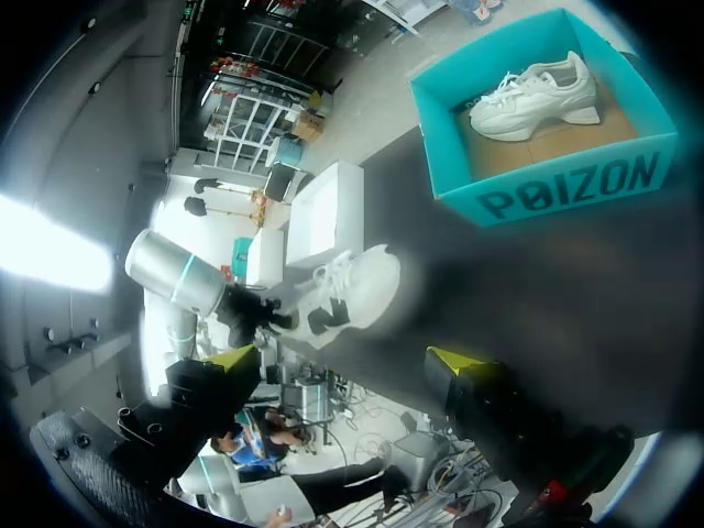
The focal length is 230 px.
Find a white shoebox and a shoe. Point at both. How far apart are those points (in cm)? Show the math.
White shoebox: at (336, 213), depth ≈ 63.8 cm
Shoe: at (355, 288), depth ≈ 36.5 cm
Difference in the image plane ≈ 18.5 cm
Depth difference = 63.8 - 36.5 = 27.3 cm
Total distance = √(difference in the image plane² + depth difference²) = √(18.5² + 27.3²) = 33.0 cm
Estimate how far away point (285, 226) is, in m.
1.316
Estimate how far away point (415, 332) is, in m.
0.484
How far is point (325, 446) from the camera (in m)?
2.050
